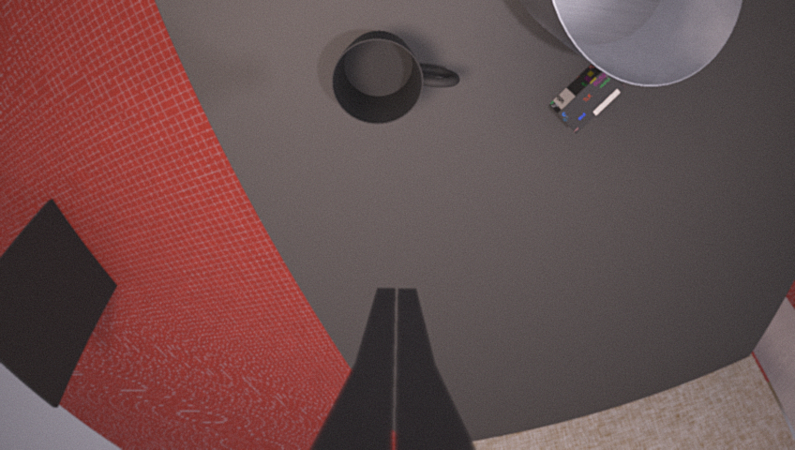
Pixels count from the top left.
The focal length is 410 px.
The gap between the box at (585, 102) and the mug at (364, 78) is 12.5 cm.
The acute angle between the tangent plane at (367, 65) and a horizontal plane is 0°.
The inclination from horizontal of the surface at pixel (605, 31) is 0°.
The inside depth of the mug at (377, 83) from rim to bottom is 6.4 cm.
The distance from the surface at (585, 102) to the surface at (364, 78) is 25.2 cm.
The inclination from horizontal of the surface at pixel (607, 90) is 0°.
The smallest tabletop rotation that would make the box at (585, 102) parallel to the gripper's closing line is 51°.
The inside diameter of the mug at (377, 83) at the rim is 8.4 cm.
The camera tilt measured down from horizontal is 52°.
